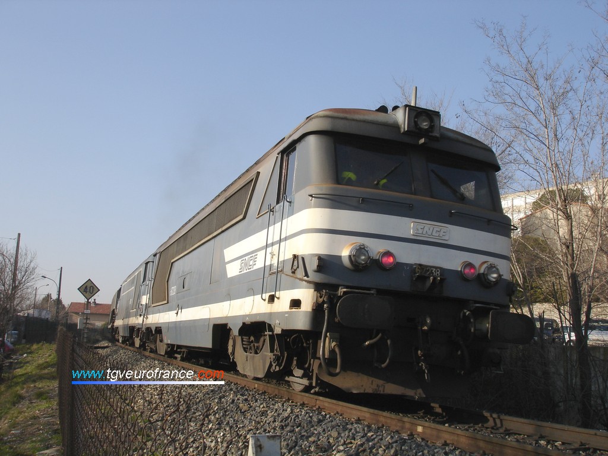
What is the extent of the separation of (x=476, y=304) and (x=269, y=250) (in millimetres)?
2628

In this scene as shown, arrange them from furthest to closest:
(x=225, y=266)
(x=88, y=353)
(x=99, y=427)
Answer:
1. (x=225, y=266)
2. (x=88, y=353)
3. (x=99, y=427)

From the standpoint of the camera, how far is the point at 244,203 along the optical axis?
844 cm

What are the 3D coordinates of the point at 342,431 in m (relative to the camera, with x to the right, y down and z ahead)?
(0.36, 1.90, 5.05)

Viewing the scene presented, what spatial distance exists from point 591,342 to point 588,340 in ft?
5.66

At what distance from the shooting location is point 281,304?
6352 millimetres

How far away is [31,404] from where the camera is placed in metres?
12.0

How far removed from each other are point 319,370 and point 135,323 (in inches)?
577

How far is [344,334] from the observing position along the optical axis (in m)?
6.03

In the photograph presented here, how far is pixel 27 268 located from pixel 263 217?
101ft

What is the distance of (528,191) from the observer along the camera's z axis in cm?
1112

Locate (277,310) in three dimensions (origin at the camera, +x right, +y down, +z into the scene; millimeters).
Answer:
(-313, 975, 6426)

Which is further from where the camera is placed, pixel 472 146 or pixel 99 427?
pixel 472 146

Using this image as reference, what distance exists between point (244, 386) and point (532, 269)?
23.3ft

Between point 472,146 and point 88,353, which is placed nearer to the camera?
point 88,353

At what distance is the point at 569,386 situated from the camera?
8.34 meters

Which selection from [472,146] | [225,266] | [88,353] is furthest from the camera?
[225,266]

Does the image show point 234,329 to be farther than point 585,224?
No

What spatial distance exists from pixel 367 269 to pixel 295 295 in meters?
0.85

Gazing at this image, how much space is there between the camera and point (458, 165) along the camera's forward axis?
7148 millimetres

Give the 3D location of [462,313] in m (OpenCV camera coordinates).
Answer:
(1.88, 1.01, 6.42)

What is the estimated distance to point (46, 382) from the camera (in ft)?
50.0

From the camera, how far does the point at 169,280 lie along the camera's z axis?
13.7 m
